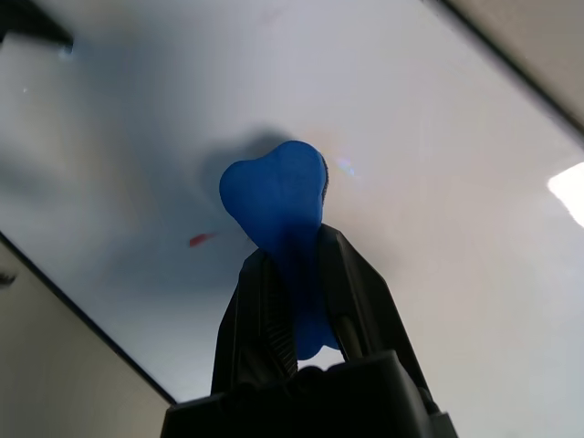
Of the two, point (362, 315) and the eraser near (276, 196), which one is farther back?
eraser near (276, 196)

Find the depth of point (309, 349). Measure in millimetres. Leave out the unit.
121

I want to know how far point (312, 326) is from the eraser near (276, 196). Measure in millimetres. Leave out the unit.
45

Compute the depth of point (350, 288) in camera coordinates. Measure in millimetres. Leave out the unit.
92

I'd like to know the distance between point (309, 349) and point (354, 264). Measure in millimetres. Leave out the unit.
38

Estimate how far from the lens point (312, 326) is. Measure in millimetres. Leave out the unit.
121

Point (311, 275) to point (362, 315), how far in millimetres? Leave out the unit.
36

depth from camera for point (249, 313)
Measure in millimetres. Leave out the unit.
95

